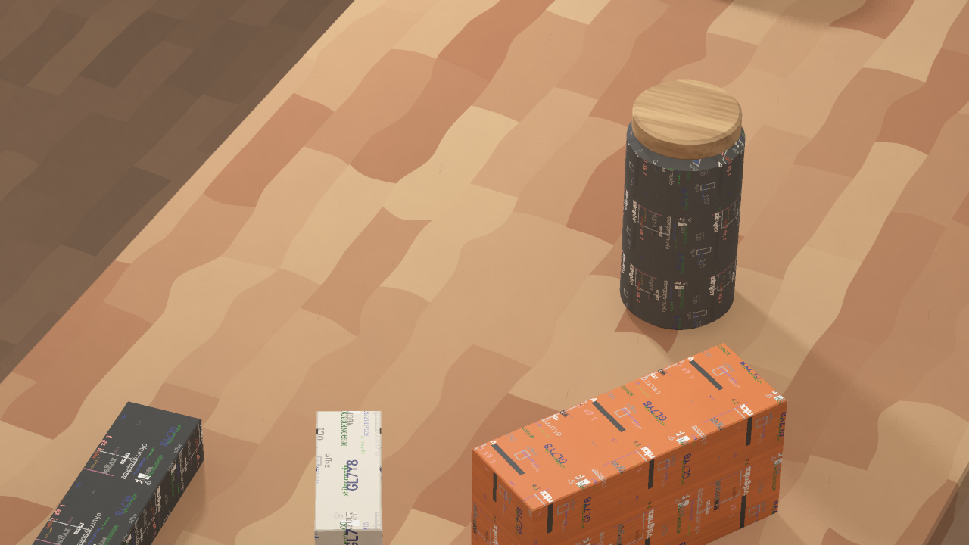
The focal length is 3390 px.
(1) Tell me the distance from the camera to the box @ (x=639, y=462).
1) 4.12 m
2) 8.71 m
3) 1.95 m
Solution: 3)
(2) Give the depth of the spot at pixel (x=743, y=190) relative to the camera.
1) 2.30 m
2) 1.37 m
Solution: 1)
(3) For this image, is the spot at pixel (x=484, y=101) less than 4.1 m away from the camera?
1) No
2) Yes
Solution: 2)
